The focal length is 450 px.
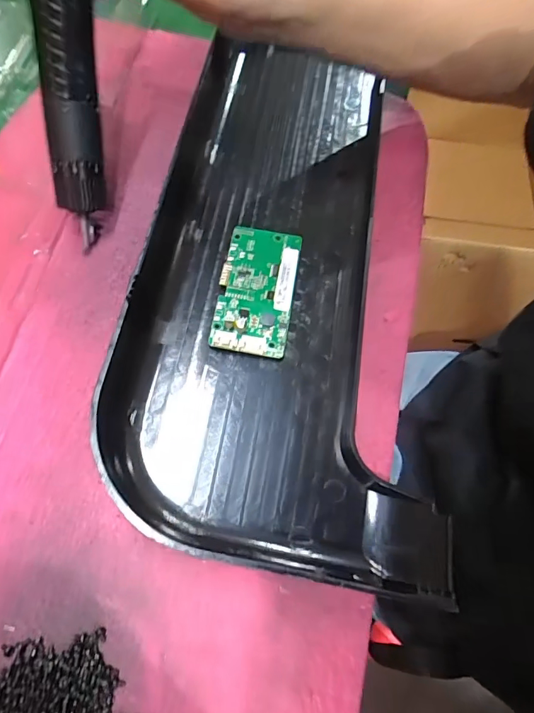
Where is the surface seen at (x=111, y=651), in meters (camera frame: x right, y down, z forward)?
(-0.077, 0.145, 0.210)

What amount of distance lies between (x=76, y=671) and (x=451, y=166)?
4.250ft

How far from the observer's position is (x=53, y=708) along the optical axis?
0.638ft

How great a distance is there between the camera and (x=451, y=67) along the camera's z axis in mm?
334

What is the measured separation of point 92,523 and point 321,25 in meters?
0.321

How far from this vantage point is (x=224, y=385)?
0.270 meters

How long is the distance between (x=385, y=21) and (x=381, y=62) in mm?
27

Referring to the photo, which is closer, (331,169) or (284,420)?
(284,420)

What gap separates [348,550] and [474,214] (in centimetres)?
131.2

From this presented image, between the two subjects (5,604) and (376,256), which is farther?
(376,256)

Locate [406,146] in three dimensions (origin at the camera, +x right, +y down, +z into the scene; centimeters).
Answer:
(11.3, -17.2, 38.5)

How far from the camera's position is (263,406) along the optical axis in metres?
0.269

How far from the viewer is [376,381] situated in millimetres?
285

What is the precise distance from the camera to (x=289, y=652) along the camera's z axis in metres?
0.220

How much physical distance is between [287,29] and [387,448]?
25.9 centimetres

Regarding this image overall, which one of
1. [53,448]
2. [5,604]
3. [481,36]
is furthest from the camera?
[481,36]

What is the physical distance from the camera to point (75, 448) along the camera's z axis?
25.1 centimetres

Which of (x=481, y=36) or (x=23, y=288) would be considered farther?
(x=481, y=36)

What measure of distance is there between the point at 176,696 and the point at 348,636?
3.49 inches

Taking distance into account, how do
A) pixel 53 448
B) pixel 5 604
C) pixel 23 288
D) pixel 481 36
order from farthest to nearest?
pixel 481 36, pixel 23 288, pixel 53 448, pixel 5 604

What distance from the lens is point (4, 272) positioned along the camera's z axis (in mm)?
296

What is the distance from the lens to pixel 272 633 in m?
0.221

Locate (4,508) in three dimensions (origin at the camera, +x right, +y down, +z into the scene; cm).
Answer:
(-14.5, 8.4, 23.3)
